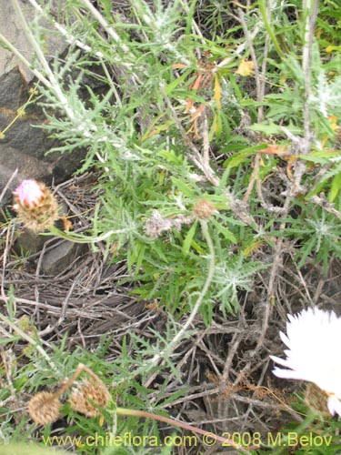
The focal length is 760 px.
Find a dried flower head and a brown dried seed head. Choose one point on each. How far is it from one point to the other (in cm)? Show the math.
Dried flower head: pixel (35, 205), depth: about 41.1 cm
Brown dried seed head: pixel (88, 398), depth: about 42.9 cm
Offset across the image: about 11.1 cm
Depth offset = 42.9 - 41.1 = 1.8 cm
Straight-line distance = sqrt(offset across the image^2 + depth offset^2) = sqrt(11.1^2 + 1.8^2) = 11.2 cm
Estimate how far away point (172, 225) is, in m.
0.444
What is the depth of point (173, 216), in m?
0.456
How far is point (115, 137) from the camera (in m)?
0.474
